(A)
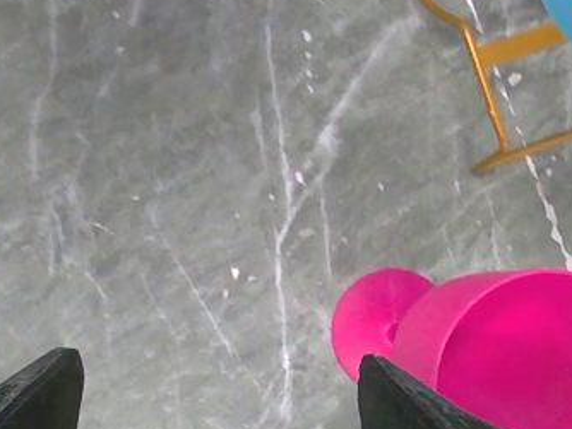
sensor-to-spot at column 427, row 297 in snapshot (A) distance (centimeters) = 29
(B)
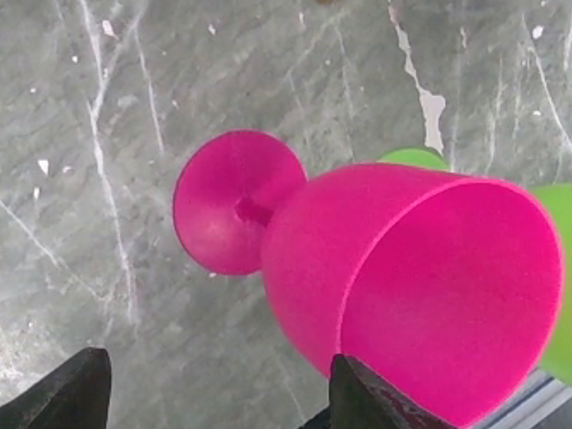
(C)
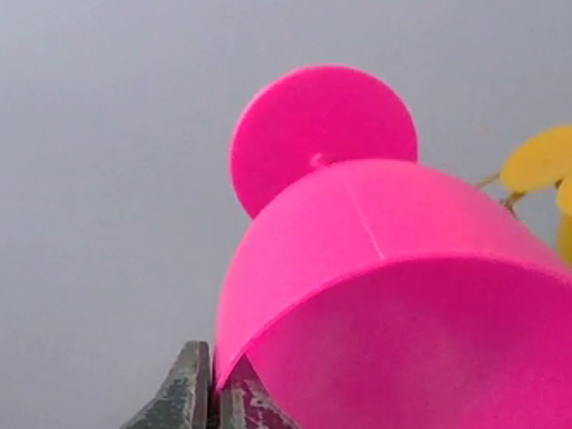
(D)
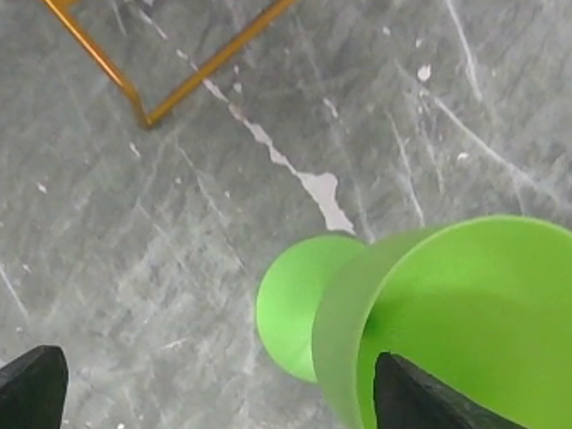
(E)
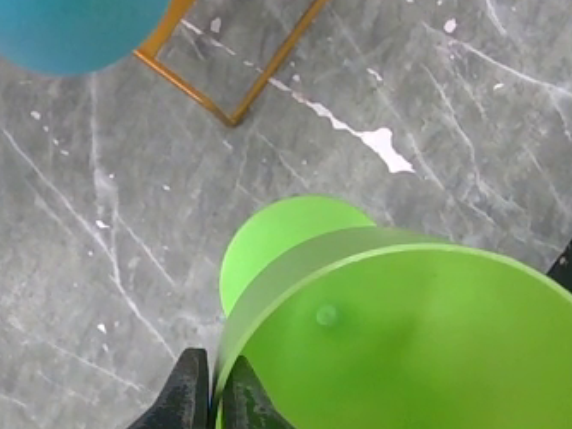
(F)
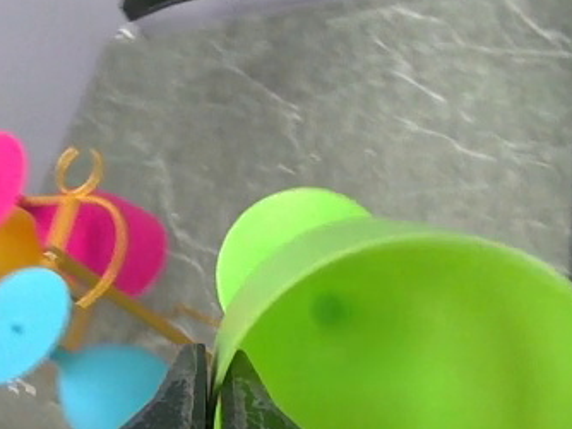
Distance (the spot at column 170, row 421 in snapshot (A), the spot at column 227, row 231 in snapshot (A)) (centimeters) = 12
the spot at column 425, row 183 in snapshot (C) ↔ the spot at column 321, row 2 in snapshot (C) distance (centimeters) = 57
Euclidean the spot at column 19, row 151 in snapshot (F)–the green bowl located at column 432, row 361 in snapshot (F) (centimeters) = 35
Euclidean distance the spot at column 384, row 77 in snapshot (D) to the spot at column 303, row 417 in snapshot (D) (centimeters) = 18
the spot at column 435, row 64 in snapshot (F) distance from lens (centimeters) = 82
